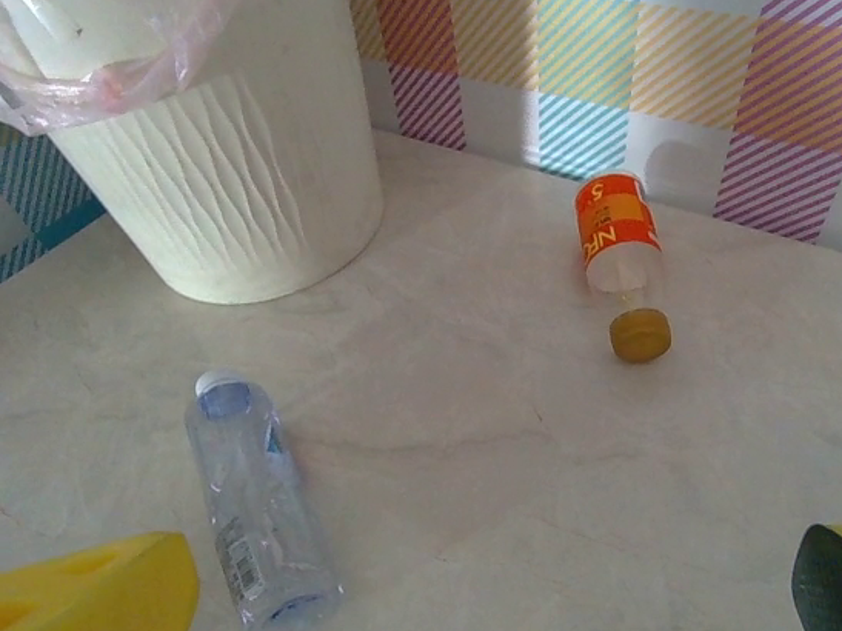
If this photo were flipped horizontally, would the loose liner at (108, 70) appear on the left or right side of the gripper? Right
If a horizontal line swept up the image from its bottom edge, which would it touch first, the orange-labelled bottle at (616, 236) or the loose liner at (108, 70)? The orange-labelled bottle
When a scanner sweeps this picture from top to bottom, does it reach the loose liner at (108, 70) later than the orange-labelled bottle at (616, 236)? No
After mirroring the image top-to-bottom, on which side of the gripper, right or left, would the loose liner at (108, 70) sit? Left
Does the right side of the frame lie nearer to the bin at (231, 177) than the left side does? No
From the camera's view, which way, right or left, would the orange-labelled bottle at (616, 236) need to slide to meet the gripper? Left
